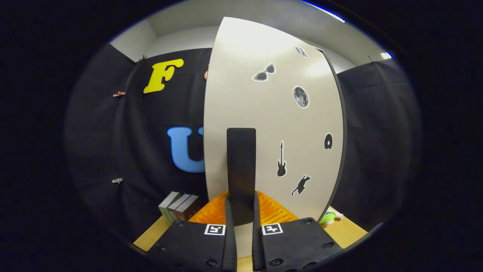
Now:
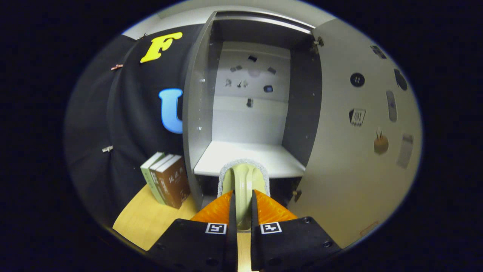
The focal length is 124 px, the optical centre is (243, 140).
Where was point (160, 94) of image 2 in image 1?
[168, 132]
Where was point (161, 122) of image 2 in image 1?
[172, 161]
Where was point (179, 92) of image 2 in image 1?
[189, 131]
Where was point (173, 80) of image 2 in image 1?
[181, 117]
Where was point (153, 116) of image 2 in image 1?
[164, 155]
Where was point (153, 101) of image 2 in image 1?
[162, 139]
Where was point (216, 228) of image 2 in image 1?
on the gripper
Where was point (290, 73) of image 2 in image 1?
hidden
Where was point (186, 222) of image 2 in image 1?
on the gripper
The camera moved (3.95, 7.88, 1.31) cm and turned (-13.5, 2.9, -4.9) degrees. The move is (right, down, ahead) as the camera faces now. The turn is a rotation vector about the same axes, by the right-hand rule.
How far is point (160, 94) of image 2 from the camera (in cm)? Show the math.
Same point in image 1: (168, 132)
Lens distortion: too large to triangulate
Depth by eye ≈ 57.6 cm
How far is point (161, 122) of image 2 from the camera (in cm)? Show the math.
Same point in image 1: (172, 161)
Lens distortion: too large to triangulate
Depth by eye ≈ 63.1 cm
